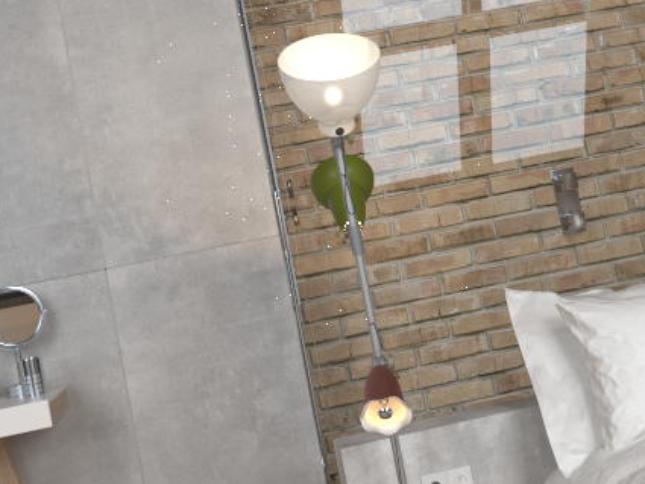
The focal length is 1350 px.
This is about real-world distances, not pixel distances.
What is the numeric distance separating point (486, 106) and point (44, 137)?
1.49 meters

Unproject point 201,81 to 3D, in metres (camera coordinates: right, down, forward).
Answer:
(-0.41, -0.54, 4.52)

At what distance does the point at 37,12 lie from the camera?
4.47m

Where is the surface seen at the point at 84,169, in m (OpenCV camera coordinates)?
(-0.78, -0.24, 4.48)

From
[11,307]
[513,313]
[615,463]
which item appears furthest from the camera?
[11,307]

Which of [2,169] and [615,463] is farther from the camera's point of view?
[2,169]

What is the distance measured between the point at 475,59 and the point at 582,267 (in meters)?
0.69

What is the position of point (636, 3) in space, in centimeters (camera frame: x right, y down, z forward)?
(96, -72, 401)

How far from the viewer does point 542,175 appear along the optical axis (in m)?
3.97

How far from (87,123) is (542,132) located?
4.99 ft

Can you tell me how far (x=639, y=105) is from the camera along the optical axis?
13.1ft

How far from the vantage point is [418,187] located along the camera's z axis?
12.9ft

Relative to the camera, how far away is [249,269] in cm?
452

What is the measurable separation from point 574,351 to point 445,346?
468 millimetres

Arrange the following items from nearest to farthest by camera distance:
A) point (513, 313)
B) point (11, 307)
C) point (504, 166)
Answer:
point (513, 313), point (504, 166), point (11, 307)

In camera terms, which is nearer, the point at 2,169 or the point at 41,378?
the point at 41,378

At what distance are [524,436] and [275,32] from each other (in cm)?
135

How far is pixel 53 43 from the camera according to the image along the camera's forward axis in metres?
4.47

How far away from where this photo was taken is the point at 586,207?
3.98m

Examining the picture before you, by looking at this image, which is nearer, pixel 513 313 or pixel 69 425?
pixel 513 313

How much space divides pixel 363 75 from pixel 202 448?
66.1 inches

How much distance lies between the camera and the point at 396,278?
155 inches

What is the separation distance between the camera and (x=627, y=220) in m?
3.99
